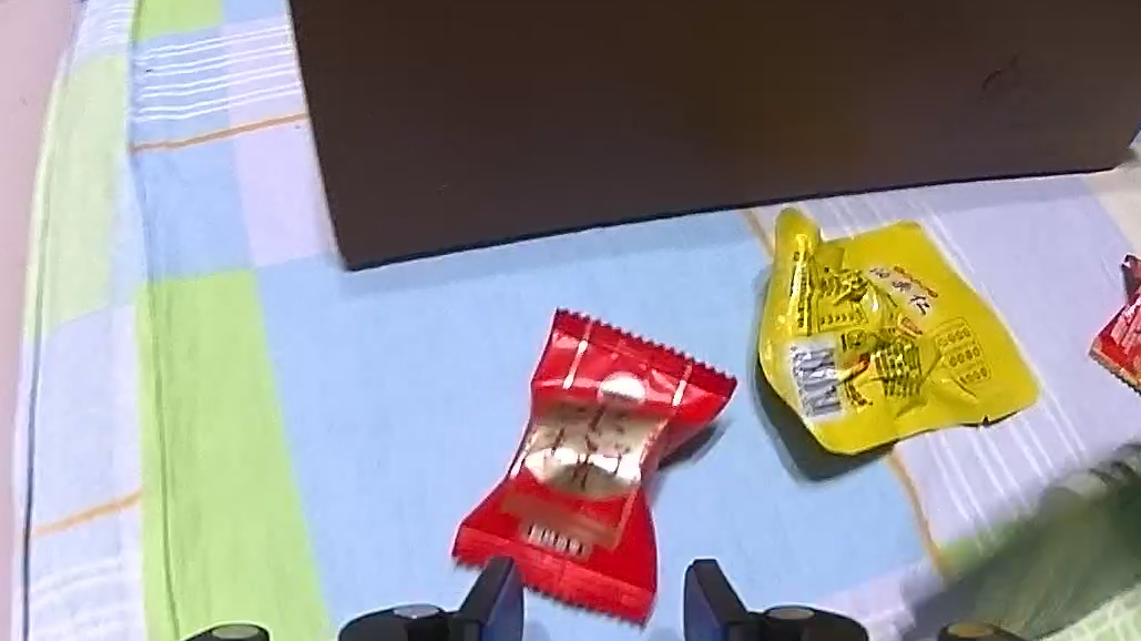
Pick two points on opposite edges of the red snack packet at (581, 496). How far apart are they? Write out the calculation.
Physical size: about 7.0 cm
Endpoints: (545, 592), (641, 339)
Size in pixels = sqrt((641 - 545)^2 + (592 - 339)^2) = 271 px
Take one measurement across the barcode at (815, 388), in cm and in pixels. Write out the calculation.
Physical size: about 2.4 cm
Endpoints: (809, 341), (820, 420)
Size in pixels = sqrt((820 - 809)^2 + (420 - 341)^2) = 80 px
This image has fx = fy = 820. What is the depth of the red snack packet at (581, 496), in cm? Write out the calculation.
Distance from the camera = focal length * physical size / size in pixels = 820 * 7.0 / 271 = 21.2 cm
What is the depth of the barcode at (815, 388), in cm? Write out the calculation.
Distance from the camera = focal length * physical size / size in pixels = 820 * 2.4 / 80 = 24.6 cm
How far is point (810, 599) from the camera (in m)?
0.212
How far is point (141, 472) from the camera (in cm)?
20.5
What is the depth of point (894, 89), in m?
0.248
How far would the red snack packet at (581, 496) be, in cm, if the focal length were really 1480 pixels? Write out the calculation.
Distance from the camera = focal length * physical size / size in pixels = 1480 * 7.0 / 271 = 38.2 cm
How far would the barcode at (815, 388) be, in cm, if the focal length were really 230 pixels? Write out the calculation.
Distance from the camera = focal length * physical size / size in pixels = 230 * 2.4 / 80 = 6.9 cm
